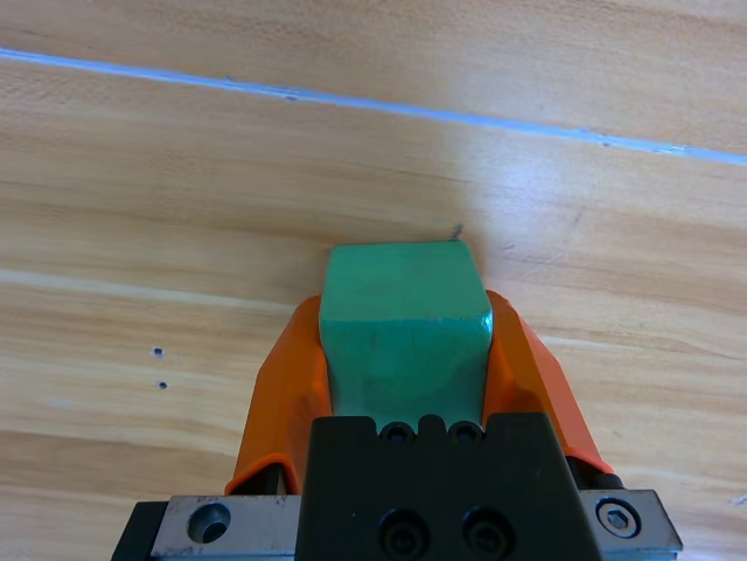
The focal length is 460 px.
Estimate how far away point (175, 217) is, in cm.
13.6
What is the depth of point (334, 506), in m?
0.066
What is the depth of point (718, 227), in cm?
13.5
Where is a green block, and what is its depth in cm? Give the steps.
Position in the image: (405, 316)
Edges: (321, 339), (491, 331)
Span in pixels = sqrt((491 - 321)^2 + (339 - 331)^2) = 170 px
Physical span ≈ 4.0 cm
Depth = focal length * physical span / span in pixels = 460 * 4.0 / 170 = 10.8 cm
